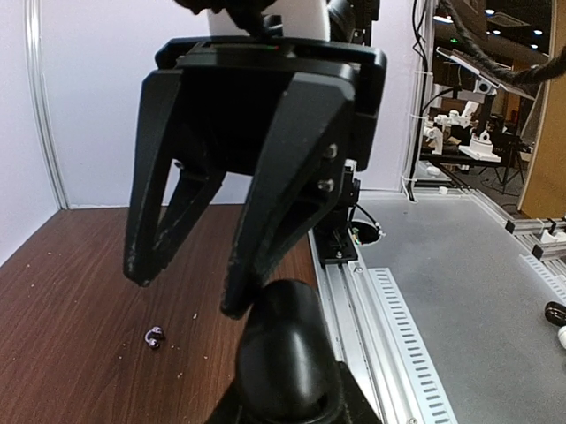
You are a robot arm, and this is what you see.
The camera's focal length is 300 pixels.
the point at (x=505, y=29) depth estimate:
328.1 centimetres.
how much farther the point at (x=496, y=170) is than the point at (x=233, y=42):
340.3 centimetres.
the point at (x=216, y=17) range from camera:
10.1 centimetres.
the point at (x=231, y=345) distance to camera:
35.7 centimetres.
lens-to-point at (x=348, y=312) distance:
41.3 centimetres.
the point at (x=231, y=345) / the point at (x=348, y=312) distance:
17.2 centimetres.
depth reading for the point at (x=497, y=307):
39.5 centimetres.
